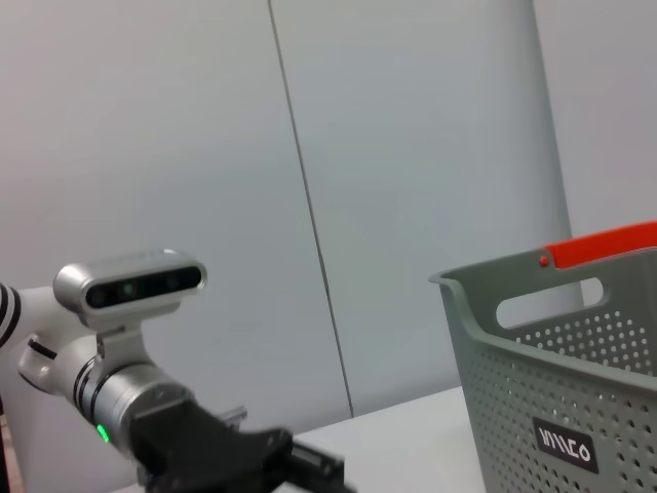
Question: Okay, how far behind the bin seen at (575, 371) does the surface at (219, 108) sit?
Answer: Roughly 17.8 in farther from the camera.

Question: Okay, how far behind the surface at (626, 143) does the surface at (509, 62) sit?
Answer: Roughly 5.3 in farther from the camera.

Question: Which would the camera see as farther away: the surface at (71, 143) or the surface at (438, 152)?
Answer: The surface at (438, 152) is deeper.

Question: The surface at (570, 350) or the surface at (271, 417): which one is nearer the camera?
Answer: Going with the surface at (570, 350).

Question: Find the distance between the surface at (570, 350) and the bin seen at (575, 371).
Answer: Somewhere around 10.3 in.

